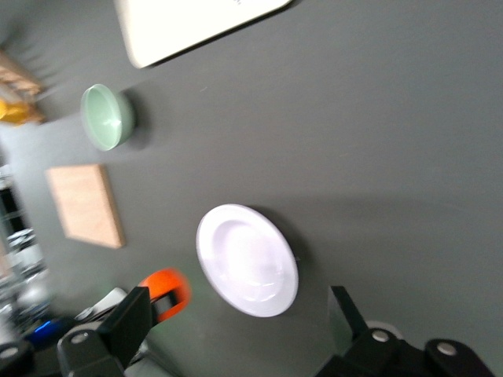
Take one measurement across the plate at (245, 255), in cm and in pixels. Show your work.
Real size ≈ 22.0 cm
Opposite edges: (203, 217), (291, 304)
Size in the image = √((291 - 203)² + (304 - 217)²) = 124 px
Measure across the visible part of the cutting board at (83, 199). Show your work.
Real size ≈ 25.0 cm
Opposite edges: (74, 166), (95, 244)
Size in the image = √((95 - 74)² + (244 - 166)²) = 81 px
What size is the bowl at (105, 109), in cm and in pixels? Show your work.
Real size ≈ 13.7 cm
Opposite edges: (91, 86), (121, 143)
Size in the image = √((121 - 91)² + (143 - 86)²) = 64 px
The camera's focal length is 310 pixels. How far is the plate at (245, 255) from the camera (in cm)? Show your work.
Distance = focal length × real size / size in the image = 310 × 22.0 / 124 = 55.0 cm
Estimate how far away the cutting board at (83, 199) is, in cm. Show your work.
Distance = focal length × real size / size in the image = 310 × 25.0 / 81 = 95.7 cm
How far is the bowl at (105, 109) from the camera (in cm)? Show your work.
Distance = focal length × real size / size in the image = 310 × 13.7 / 64 = 66.4 cm
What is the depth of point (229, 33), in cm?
47.3
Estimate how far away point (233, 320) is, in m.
0.673
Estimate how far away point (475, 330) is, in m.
0.385
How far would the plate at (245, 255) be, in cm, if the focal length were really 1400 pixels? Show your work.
Distance = focal length × real size / size in the image = 1400 × 22.0 / 124 = 248.4 cm
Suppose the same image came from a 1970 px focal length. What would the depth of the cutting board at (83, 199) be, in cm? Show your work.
Distance = focal length × real size / size in the image = 1970 × 25.0 / 81 = 608.0 cm
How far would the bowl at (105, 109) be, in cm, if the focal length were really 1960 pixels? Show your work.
Distance = focal length × real size / size in the image = 1960 × 13.7 / 64 = 419.6 cm
